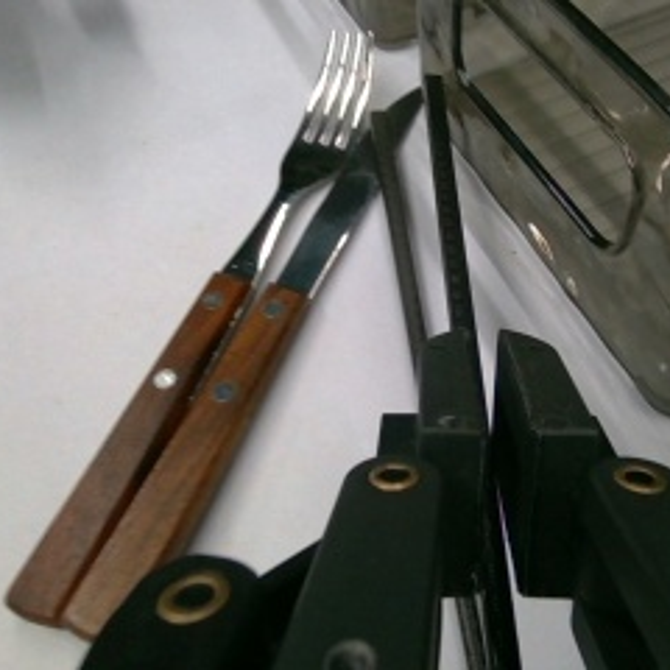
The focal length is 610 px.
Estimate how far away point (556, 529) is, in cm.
7.4
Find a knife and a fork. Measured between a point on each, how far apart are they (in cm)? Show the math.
Knife: at (163, 512), depth ≈ 14.0 cm
Fork: at (73, 537), depth ≈ 14.0 cm
Difference across the image ≈ 2.2 cm
Depth difference = 14.0 - 14.0 = 0.0 cm
Total distance = √(difference across the image² + depth difference²) = √(2.2² + 0.0²) = 2.2 cm
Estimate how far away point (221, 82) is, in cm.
24.1
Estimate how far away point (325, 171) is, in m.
0.205
